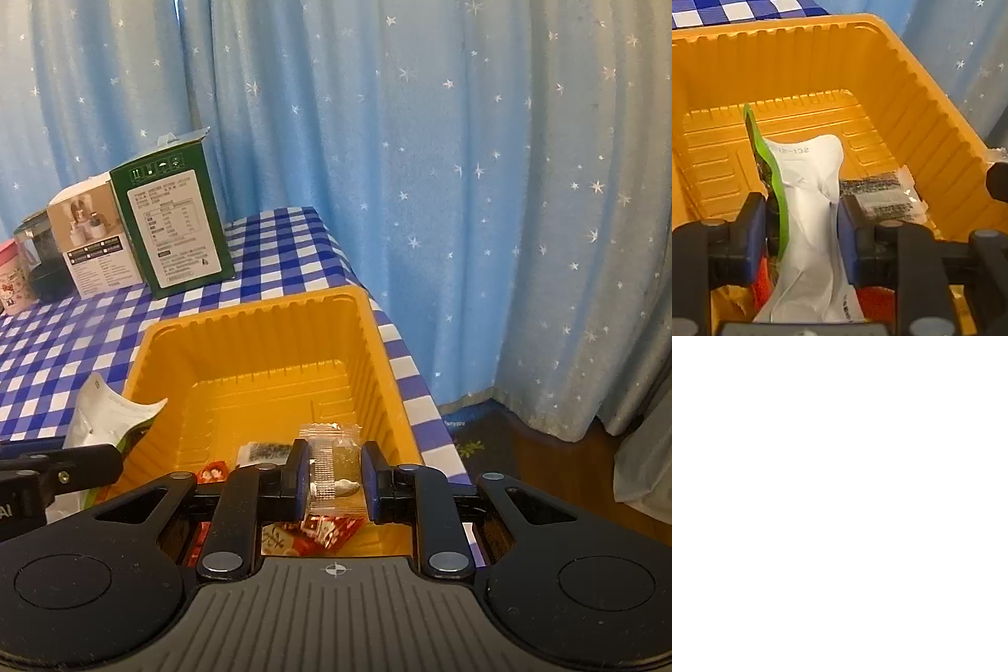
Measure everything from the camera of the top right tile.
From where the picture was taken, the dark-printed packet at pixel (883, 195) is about 30.6 cm away.
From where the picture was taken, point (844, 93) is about 39.5 cm away.
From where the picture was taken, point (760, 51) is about 33.4 cm away.
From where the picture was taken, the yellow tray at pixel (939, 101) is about 31.9 cm away.
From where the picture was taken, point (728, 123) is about 34.2 cm away.
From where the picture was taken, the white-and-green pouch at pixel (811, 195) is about 15.1 cm away.
